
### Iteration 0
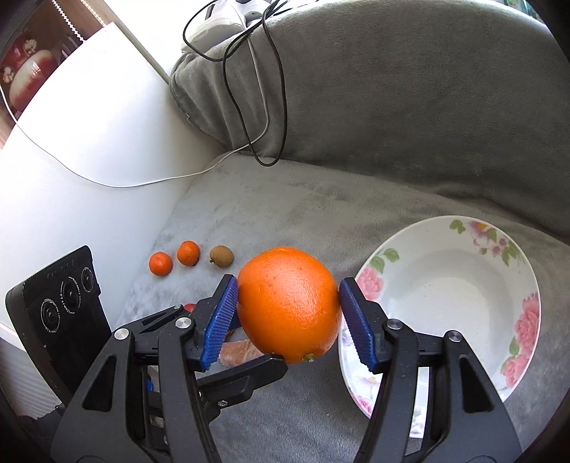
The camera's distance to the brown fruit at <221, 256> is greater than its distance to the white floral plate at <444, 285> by 112 mm.
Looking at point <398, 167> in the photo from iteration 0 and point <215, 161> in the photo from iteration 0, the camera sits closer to point <398, 167> in the photo from iteration 0.

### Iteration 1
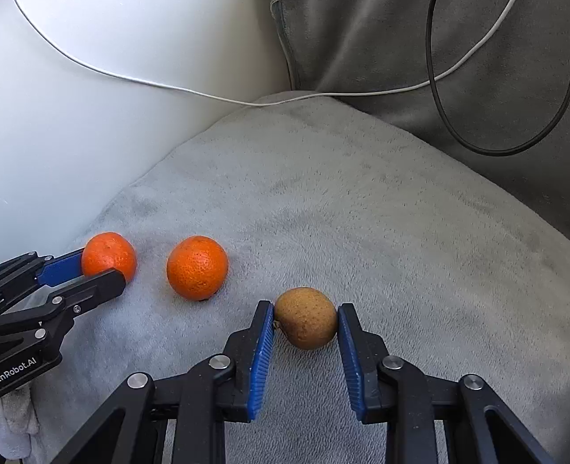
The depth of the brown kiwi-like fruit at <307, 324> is 110 mm.
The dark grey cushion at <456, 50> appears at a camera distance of 134 mm.
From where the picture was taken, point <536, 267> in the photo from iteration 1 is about 118 mm away.
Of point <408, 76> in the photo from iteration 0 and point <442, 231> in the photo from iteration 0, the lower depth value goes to point <408, 76> in the photo from iteration 0.
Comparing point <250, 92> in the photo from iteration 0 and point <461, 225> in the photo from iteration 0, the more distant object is point <250, 92> in the photo from iteration 0.
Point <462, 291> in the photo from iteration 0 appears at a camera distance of 136 mm.
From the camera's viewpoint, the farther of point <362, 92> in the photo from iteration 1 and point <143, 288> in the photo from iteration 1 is point <362, 92> in the photo from iteration 1.
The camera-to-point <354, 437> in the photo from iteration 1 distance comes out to 98 mm.
